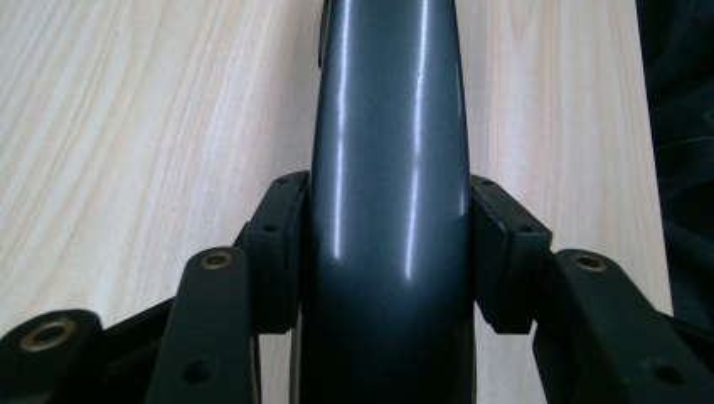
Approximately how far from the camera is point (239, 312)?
60 mm

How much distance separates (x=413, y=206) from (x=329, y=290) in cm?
2.8

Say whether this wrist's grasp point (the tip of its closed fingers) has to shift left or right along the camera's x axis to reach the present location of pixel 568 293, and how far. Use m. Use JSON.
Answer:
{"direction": "right", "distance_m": 0.028}

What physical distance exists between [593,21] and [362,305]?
209 mm

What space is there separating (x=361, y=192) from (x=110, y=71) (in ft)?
0.534

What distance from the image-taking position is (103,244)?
15.1 cm

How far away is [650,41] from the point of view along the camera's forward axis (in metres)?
0.224

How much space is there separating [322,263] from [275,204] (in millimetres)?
18

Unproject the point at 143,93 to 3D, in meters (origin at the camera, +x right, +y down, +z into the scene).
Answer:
(-0.102, -0.052, 0.174)

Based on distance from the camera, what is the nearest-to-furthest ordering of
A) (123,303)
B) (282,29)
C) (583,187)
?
(123,303)
(583,187)
(282,29)

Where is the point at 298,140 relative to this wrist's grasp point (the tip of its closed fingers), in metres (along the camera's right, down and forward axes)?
(-0.037, -0.030, 0.058)

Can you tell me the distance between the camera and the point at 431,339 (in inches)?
3.29

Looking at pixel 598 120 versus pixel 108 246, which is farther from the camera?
pixel 598 120

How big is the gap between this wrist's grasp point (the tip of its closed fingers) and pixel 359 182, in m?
0.024

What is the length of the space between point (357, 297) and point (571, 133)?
0.147 metres

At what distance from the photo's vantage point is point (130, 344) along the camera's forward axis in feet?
0.215

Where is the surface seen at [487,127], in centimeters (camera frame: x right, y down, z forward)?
(6.2, -3.6, 17.4)

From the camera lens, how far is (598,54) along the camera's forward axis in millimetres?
190

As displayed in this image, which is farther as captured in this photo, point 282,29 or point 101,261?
point 282,29

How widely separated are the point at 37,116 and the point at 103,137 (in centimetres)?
3.4

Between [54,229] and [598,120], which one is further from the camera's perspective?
[598,120]

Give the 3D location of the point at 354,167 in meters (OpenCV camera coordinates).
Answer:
(-0.001, -0.009, 0.091)

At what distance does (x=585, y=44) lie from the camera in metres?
0.192

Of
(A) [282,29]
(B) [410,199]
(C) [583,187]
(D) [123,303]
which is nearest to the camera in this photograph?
(B) [410,199]

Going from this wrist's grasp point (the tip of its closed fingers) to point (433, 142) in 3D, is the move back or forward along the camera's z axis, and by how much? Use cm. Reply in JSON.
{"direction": "back", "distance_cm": 1.9}

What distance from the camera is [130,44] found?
183 mm

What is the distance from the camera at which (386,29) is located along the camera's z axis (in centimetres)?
9.8
